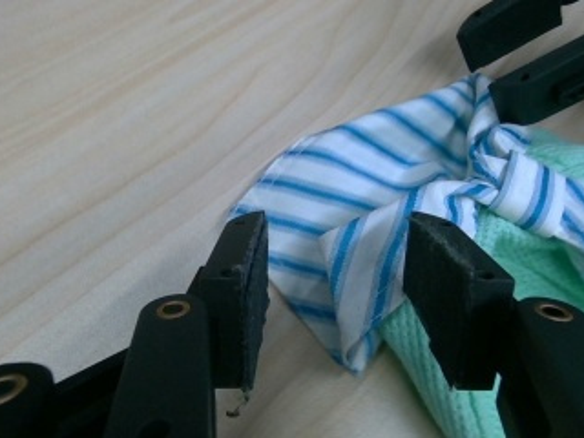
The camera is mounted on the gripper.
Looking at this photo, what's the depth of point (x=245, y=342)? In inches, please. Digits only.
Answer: 2.9
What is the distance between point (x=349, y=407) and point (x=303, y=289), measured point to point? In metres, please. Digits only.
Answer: 0.040
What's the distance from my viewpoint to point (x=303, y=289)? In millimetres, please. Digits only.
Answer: 136
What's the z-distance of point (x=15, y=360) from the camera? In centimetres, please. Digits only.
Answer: 11.7
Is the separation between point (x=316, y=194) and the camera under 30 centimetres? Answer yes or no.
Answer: yes
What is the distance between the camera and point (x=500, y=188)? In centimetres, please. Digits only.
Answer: 12.3
